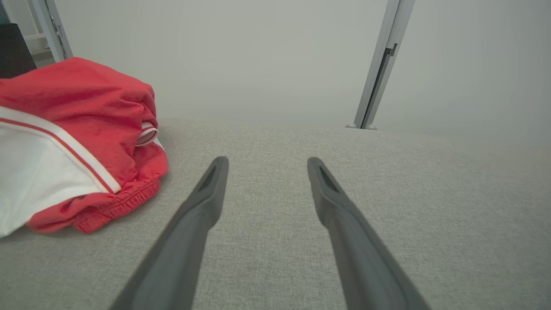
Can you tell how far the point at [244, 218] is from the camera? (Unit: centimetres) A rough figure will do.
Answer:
About 23 cm
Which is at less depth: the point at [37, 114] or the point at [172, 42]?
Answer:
The point at [37, 114]
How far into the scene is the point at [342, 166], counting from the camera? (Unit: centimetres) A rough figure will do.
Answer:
About 31 cm
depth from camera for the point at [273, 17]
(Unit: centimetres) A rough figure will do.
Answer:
About 58 cm
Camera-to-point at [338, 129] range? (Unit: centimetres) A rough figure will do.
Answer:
About 43 cm
